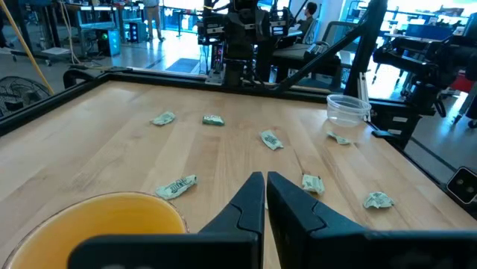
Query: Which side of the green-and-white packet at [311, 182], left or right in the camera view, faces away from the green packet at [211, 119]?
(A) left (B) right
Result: B
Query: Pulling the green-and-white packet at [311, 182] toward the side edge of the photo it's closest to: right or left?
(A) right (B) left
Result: A
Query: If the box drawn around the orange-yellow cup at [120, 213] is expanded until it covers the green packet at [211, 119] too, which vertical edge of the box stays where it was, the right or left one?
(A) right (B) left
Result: B
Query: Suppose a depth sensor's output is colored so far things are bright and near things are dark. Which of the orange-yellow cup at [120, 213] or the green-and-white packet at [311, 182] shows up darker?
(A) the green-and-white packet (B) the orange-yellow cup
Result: B
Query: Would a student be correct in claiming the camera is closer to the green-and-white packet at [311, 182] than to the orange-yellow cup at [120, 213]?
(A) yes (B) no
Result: B
